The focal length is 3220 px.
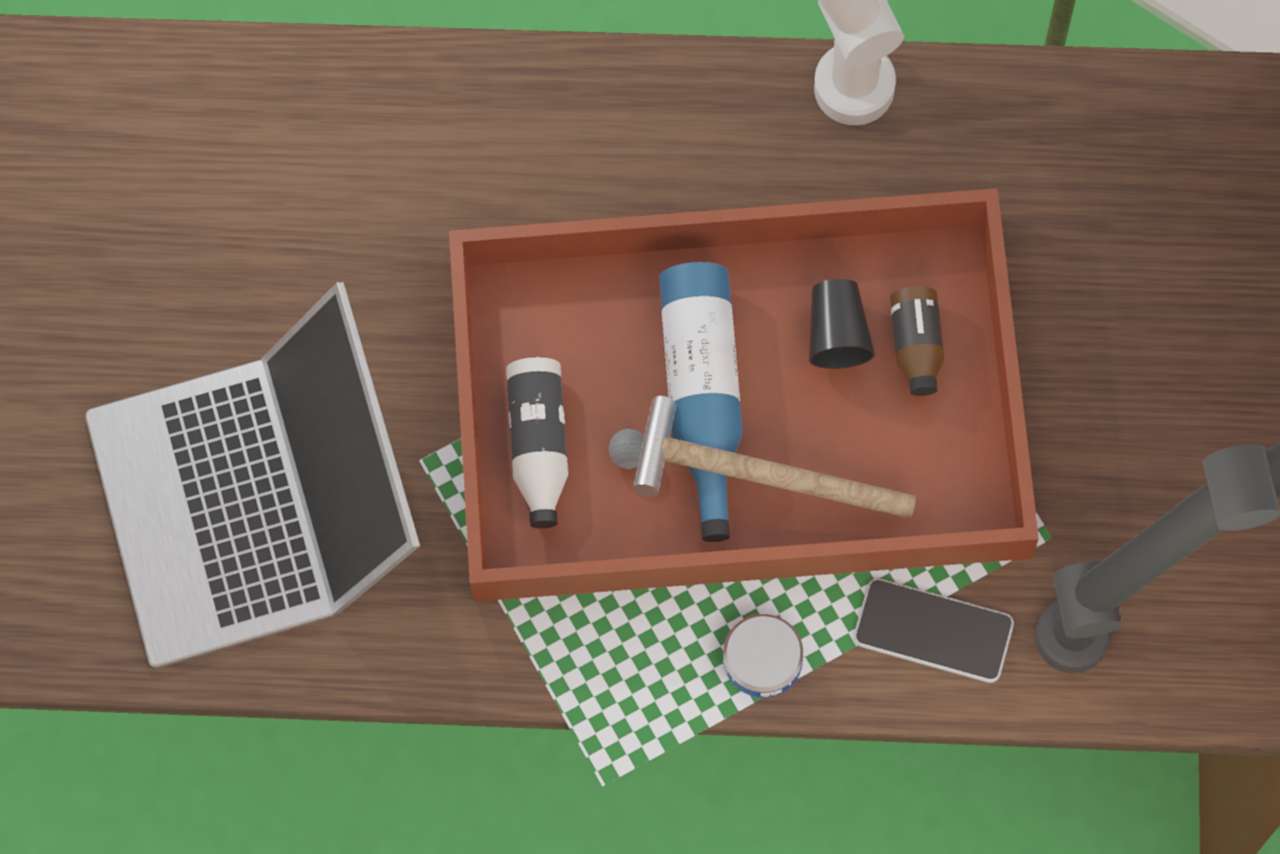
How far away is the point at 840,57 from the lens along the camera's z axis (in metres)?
3.517

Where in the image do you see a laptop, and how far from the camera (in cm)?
(254,491), 349.0 cm

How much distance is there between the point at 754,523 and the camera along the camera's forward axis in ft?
11.400

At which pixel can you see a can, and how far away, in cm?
(763, 655), 339.5 cm

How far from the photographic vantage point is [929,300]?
11.487 feet

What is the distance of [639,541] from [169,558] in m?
0.506

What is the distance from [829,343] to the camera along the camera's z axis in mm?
3465

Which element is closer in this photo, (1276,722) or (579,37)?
(1276,722)

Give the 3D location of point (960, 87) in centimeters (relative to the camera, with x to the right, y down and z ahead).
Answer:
(36.2, -38.3, 363.5)

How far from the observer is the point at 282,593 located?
11.328 ft

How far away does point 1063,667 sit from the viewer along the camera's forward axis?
133.73 inches

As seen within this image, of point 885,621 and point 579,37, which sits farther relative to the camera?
point 579,37

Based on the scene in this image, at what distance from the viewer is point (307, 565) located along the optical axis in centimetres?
346.1

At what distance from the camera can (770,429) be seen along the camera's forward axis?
138.12 inches

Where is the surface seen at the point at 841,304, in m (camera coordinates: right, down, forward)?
(0.218, -0.132, 3.483)

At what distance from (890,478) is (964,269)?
0.844ft

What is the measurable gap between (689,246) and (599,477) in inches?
11.18

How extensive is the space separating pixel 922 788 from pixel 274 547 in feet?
3.721
